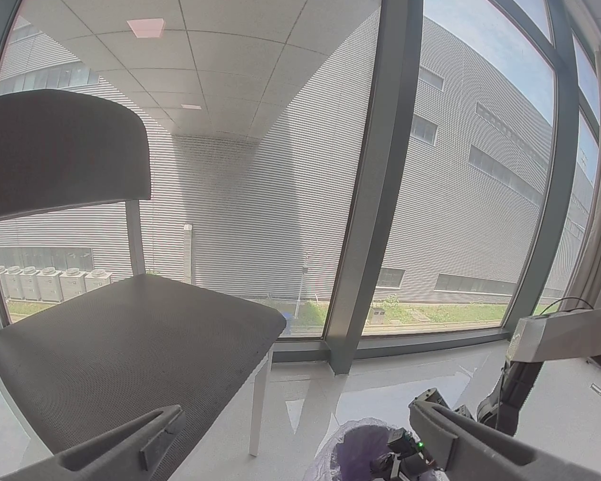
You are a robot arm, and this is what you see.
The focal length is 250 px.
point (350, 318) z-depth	82.7 cm
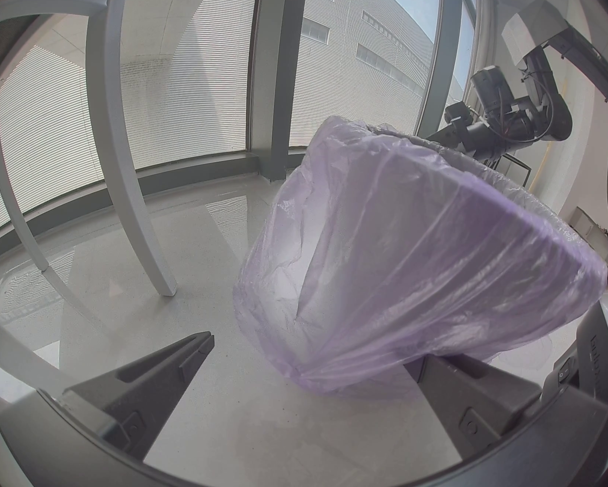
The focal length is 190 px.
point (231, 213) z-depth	43.2 cm
